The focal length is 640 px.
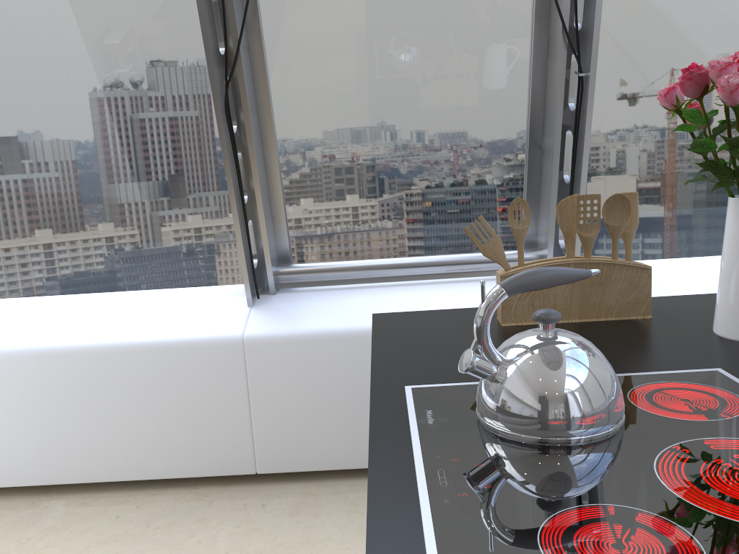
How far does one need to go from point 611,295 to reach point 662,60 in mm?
1502

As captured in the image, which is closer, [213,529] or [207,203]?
[213,529]

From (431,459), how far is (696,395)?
0.47 meters

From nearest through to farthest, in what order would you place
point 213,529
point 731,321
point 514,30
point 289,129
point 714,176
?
point 731,321, point 714,176, point 213,529, point 514,30, point 289,129

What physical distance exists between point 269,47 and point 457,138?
844 millimetres

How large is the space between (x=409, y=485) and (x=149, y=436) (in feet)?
6.69

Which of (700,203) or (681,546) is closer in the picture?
(681,546)

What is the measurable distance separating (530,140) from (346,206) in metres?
0.83

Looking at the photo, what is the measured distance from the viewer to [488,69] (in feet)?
8.42

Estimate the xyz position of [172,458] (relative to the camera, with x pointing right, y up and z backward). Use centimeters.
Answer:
(-80, -73, -258)

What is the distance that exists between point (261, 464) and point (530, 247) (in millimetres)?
1493

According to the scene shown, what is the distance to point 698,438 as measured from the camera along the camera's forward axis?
0.87m

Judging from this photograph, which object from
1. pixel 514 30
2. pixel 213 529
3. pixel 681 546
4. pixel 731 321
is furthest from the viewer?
pixel 514 30

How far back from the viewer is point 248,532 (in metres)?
2.27

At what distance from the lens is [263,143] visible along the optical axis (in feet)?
8.75

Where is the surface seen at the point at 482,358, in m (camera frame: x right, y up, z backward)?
(0.17, -0.12, -0.95)

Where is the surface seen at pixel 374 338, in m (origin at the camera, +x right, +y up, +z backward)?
(0.01, -0.14, -1.49)

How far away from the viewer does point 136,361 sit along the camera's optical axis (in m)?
2.51

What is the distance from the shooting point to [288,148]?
2.70 meters

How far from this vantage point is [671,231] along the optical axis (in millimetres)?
2877

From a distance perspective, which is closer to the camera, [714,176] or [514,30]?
[714,176]

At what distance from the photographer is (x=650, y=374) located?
3.71 feet

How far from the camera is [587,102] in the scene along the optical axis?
232 cm
